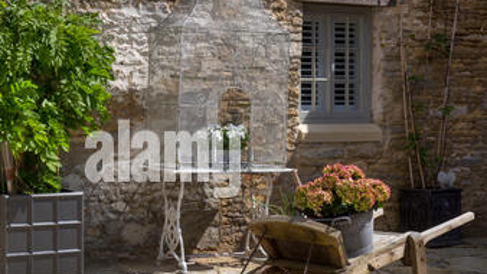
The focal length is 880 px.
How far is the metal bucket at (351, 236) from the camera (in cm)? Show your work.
Edges: (315, 220), (374, 220)
True size: about 35.3 cm
Size in pixels = 374 - 315 = 59 px
Distance = focal length * true size / size in pixels = 880 * 35.3 / 59 = 526.5 cm
